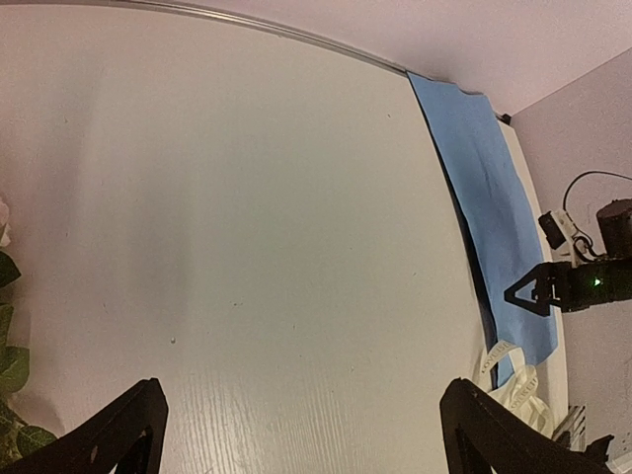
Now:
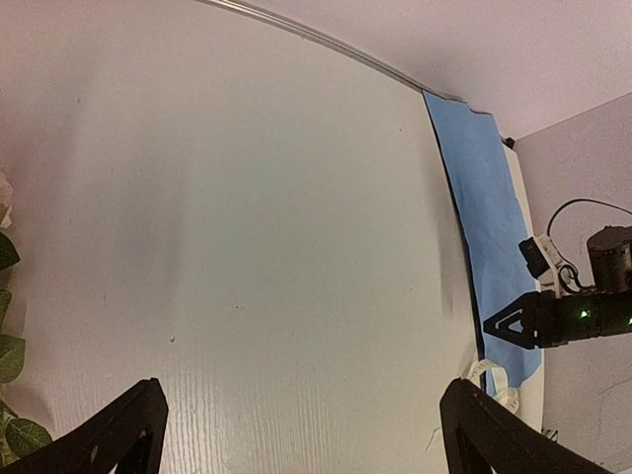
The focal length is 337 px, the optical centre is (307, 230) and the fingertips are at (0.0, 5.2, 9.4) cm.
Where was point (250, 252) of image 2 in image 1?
[247, 249]
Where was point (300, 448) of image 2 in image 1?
[312, 442]
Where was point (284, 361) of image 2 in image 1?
[288, 355]
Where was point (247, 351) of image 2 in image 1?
[249, 347]
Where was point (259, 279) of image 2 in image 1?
[257, 276]
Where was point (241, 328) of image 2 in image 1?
[242, 325]
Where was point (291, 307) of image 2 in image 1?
[291, 300]
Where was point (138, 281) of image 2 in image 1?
[139, 287]
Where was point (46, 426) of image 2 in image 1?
[56, 432]
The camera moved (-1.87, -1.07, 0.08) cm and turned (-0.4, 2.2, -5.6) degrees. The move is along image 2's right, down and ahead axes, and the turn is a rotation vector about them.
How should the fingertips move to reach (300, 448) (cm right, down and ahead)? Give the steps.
Same point in image 1: (312, 442)
Lens distortion: too large to triangulate
Depth by eye: about 27.3 cm
Right of the camera: about -0.7 cm
Down from the camera: about 20.6 cm
From the fingertips = (right, down, depth) - fingertips = (-0.7, 20.6, 27.3) - (0.0, 5.2, 9.4) = (-0.7, 15.4, 17.9) cm
Is that point where the fingertips would close? no
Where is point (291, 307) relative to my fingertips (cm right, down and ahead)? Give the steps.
Same point in image 1: (291, 300)
Lens distortion: small
Without the rotation = (291, 300) rotated by (0.4, -2.2, 5.6) degrees = (271, 295)
Disparity in x = 271 - 291 = -20 px
Pixels from centre = 271 - 307 = -36 px
Depth = (focal length * move right - pixels from centre * move ahead) / disparity = (337 * (-1.87) - (-36) * 0.08) / (-20) = (-630.19 - (-2.88)) / (-20) = -627.31 / (-20) = 31.4 cm
Right of the camera = (x - centre x) * depth / focal length = (291 - 307) * 31.4 / 337 = -1.5 cm
Down from the camera = (y - centre y) * depth / focal length = (307 - 230) * 31.4 / 337 = 7.2 cm
From the fingertips = (right, down, depth) - fingertips = (-1.5, 7.2, 31.4) - (0.0, 5.2, 9.4) = (-1.5, 2.0, 22.0) cm
Is that point where the fingertips would close? no
